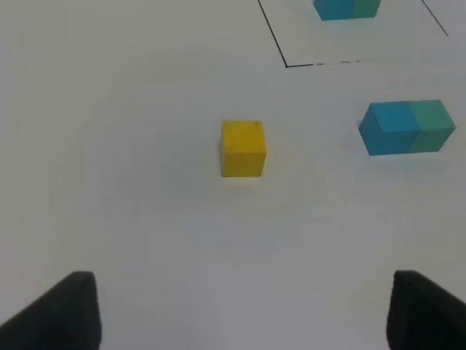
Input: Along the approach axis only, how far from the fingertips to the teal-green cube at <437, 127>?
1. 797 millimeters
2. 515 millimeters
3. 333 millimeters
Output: 3.
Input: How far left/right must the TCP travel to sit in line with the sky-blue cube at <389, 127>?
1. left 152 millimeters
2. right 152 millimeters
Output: 2.
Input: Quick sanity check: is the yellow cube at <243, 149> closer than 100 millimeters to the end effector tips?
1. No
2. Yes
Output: 1.
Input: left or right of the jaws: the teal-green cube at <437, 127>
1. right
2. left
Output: 1.
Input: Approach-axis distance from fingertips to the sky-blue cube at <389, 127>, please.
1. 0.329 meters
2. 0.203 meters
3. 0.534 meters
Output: 1.
